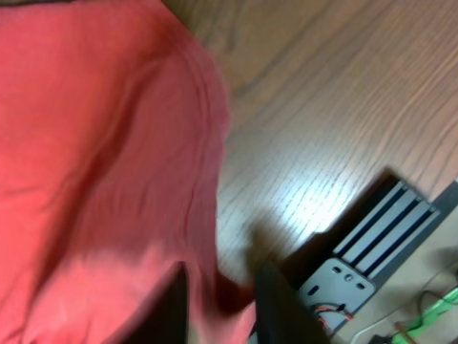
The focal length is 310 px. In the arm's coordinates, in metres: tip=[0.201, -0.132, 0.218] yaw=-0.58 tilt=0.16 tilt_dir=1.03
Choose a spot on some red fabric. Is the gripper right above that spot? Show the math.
Red fabric: at (72, 111)
Spot straight below the gripper: (222, 144)
Offset right in the image: about -0.150 m
Offset up in the image: about 0.033 m
Image right, in the arm's axes = (cos(yaw), sin(yaw)) = (cos(-0.58), sin(-0.58)) = (0.836, -0.548)
Image up, in the arm's axes = (-sin(yaw), cos(yaw)) = (0.548, 0.836)
Move = offset right * image right + offset up * image up = -0.150 * (0.836, -0.548) + 0.033 * (0.548, 0.836) = (-0.107, 0.110) m
Goal = tip + move = (0.201, -0.132) + (-0.107, 0.110) = (0.094, -0.022) m
Distance to move = sqrt((-0.107)^2 + 0.110^2) = 0.153 m
Lined up (within 0.02 m)? 0.153 >= 0.02, so no
